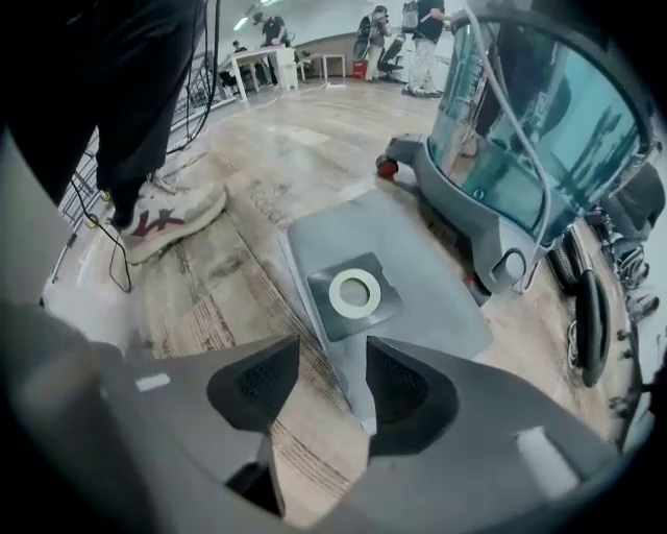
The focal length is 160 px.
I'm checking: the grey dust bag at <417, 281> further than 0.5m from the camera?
No
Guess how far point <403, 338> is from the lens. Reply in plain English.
It's 0.180m away.
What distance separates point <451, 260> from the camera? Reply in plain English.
Roughly 0.228m from the viewpoint.
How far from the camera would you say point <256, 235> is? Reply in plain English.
About 0.261m.
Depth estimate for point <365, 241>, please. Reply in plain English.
Approximately 0.248m.
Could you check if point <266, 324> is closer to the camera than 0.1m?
No
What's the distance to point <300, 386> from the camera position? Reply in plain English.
It's 0.161m away.
